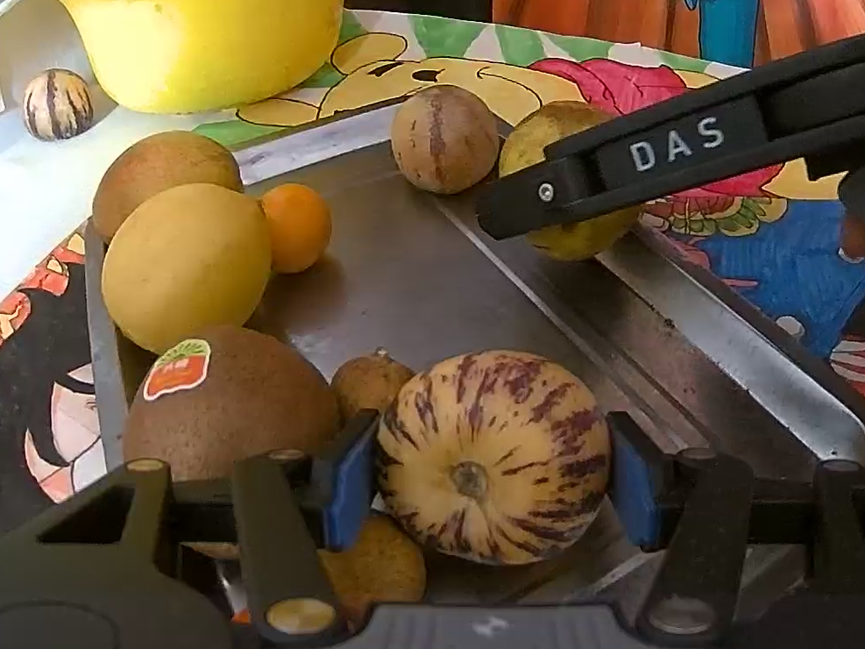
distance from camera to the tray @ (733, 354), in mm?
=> 204 millimetres
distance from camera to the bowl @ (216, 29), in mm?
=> 309 millimetres
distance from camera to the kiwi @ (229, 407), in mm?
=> 135 millimetres
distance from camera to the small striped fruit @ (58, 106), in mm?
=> 338 millimetres
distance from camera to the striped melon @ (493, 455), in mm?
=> 121 millimetres
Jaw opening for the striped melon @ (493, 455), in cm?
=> 4.7 centimetres
